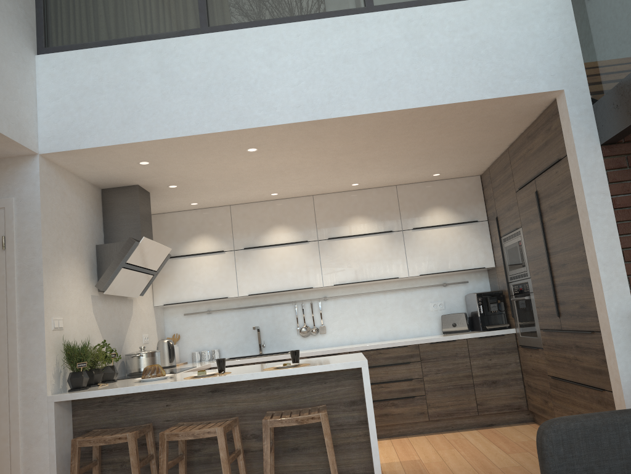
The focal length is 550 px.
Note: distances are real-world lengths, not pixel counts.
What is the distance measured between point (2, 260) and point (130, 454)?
4.91 feet

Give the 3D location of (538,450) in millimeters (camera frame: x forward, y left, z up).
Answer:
(2017, -824, -786)

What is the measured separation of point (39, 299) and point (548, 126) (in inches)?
141

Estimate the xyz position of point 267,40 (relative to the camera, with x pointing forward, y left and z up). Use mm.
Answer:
(3658, 320, 1314)

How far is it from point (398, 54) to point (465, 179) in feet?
7.50

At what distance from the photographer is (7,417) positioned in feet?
11.0

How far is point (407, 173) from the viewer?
5194 millimetres

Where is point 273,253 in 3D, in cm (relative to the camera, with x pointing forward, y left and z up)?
(554, 42, -17)

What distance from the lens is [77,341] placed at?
383cm

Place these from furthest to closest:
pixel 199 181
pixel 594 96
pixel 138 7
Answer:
pixel 199 181, pixel 138 7, pixel 594 96

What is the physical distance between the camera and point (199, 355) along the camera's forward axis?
5.61 m

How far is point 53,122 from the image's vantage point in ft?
11.9

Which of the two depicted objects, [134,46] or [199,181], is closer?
[134,46]

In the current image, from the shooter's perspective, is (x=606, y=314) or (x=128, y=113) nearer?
(x=606, y=314)

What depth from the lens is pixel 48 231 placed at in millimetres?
3608

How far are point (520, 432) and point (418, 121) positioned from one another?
9.17 ft

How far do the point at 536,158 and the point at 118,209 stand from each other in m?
3.34

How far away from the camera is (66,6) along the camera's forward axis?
3.81 m

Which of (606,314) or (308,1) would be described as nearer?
(606,314)

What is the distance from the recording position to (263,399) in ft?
11.6

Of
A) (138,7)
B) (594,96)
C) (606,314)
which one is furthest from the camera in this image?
(138,7)

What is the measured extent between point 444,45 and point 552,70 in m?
0.71

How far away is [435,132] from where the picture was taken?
4077mm
